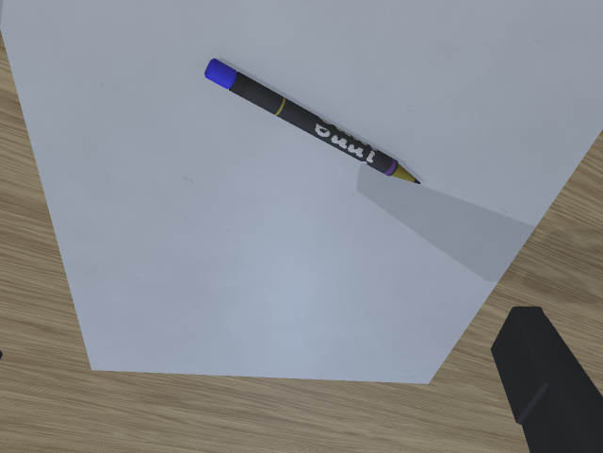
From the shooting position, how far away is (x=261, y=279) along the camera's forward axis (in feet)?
0.953

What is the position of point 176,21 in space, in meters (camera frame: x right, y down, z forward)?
(-0.048, -0.079, 0.183)

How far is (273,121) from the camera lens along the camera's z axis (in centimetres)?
21.5

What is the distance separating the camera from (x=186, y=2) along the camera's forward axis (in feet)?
0.585

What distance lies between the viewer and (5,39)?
0.606 ft

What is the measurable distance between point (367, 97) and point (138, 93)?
100 millimetres

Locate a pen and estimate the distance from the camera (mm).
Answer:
(303,119), 206 mm

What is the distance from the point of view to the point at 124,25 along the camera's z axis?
18.3 cm

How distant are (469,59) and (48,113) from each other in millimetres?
183

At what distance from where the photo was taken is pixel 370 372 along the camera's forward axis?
373 millimetres

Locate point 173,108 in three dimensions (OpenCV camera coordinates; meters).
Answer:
(-0.056, -0.052, 0.208)

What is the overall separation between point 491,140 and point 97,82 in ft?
0.591

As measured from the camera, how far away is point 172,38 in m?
0.187

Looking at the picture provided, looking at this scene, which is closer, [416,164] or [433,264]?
[416,164]

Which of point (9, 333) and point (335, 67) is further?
point (9, 333)

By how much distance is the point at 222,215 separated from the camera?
0.253m

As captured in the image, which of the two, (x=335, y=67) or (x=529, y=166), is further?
(x=529, y=166)

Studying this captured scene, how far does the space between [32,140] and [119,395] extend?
24.3cm
